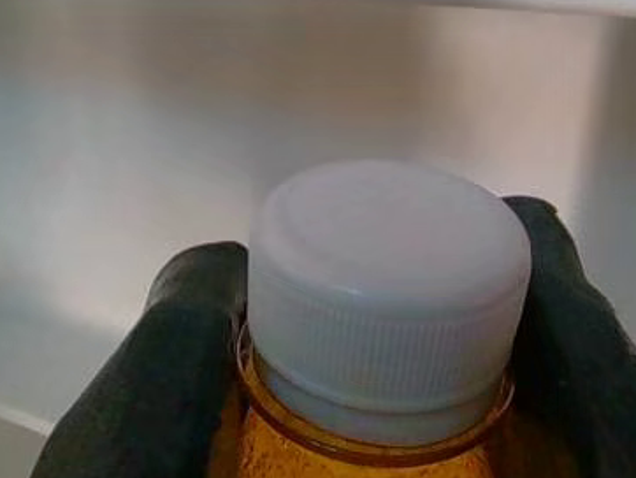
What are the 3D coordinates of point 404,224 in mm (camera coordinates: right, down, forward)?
(9, -2, 71)

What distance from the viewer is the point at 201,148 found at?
24.8 centimetres

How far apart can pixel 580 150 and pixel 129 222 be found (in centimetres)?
17.3

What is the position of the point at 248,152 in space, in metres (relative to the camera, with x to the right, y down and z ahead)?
(-0.024, -0.030, 0.240)

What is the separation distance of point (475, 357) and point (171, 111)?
19.8 cm

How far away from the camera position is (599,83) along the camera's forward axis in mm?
182

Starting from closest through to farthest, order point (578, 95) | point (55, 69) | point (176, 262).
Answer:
point (176, 262) → point (578, 95) → point (55, 69)

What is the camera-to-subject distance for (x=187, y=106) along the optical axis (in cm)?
24.0

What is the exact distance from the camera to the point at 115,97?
0.250 m

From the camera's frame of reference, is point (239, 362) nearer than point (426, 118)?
Yes

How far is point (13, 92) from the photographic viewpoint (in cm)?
26.9

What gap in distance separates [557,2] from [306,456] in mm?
94

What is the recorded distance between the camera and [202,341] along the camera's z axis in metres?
0.068

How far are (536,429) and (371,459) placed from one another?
0.053ft

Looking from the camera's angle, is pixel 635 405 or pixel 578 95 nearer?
pixel 635 405

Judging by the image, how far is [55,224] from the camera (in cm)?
30.2

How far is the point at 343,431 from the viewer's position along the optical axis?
6.8 cm

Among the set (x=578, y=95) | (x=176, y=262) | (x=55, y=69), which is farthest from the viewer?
(x=55, y=69)

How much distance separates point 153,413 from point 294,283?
0.65 inches

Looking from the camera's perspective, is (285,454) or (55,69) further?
(55,69)

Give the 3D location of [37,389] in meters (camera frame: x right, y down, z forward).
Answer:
(-0.122, 0.065, 0.307)

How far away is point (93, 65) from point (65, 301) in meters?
0.126

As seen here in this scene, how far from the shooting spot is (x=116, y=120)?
25.7 centimetres
